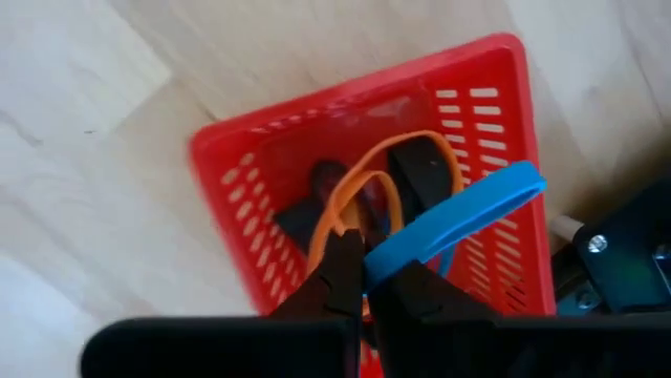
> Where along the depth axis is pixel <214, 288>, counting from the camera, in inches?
7.2 inches.
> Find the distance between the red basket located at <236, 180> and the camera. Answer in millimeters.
129 millimeters.
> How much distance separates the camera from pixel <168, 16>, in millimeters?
143 millimeters.
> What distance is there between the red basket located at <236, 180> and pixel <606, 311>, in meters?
0.212 meters.
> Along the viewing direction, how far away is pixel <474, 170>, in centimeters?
15.3 centimeters.
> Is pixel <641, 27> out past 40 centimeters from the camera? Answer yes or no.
No.
